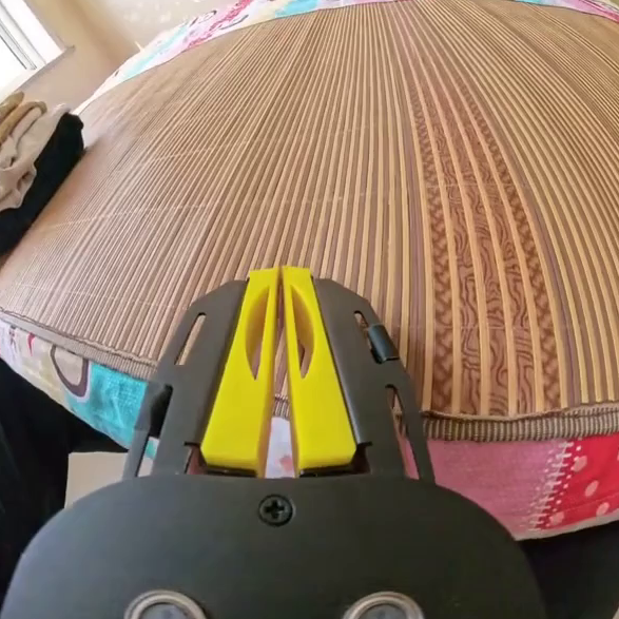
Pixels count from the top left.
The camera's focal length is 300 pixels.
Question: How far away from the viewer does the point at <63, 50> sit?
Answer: 39.2 inches.

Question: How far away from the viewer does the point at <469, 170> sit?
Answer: 8.6 inches.

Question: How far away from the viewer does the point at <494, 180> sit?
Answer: 8.2 inches.

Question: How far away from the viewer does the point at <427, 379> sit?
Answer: 6.5 inches.

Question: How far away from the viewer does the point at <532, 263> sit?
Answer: 6.8 inches.

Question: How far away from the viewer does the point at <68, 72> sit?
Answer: 42.7 inches.

